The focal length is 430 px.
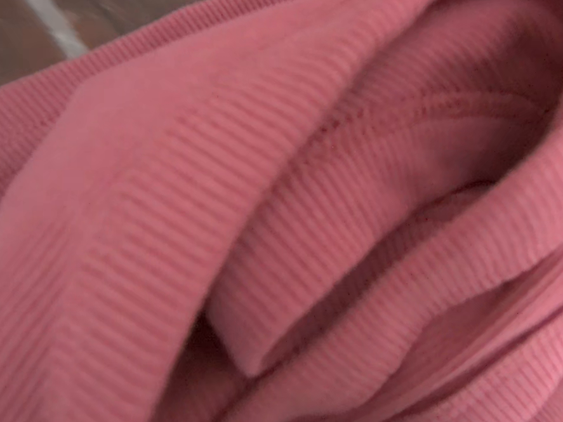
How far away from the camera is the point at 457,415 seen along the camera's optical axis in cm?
7.7

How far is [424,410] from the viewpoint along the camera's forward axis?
3.12 inches

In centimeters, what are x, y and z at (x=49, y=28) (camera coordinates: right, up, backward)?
(-5.5, 4.2, -11.7)

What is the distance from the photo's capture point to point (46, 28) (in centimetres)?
11.6

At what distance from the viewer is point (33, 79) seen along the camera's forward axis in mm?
108

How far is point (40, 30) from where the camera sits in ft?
0.381

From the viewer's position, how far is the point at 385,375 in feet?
0.257

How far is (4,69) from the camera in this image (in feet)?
0.378

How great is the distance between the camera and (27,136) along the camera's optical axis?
0.105 metres

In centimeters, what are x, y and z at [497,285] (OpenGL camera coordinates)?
(4.1, -1.3, -7.4)

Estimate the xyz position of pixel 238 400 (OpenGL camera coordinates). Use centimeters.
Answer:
(-0.8, -3.5, -8.4)

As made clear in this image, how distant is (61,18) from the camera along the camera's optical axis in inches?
4.60
